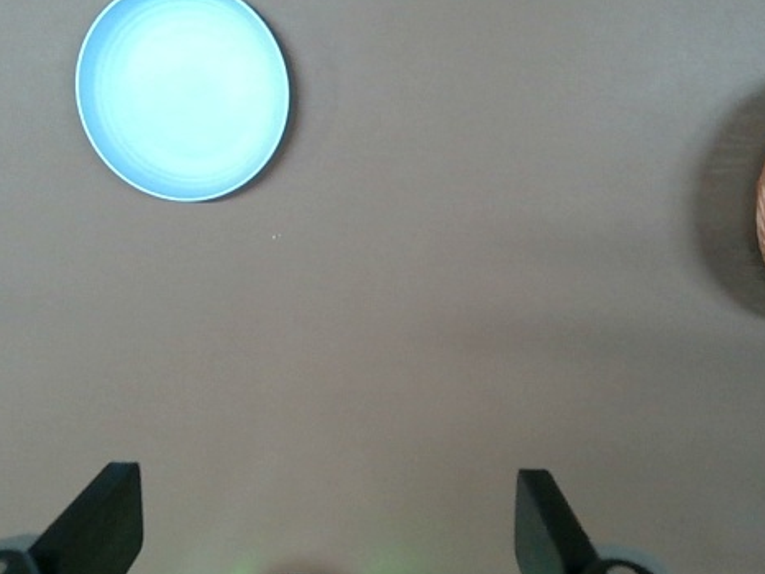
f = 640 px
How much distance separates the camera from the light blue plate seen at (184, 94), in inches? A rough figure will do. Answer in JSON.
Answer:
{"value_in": 24}
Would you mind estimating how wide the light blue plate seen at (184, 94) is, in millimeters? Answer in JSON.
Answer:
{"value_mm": 198}
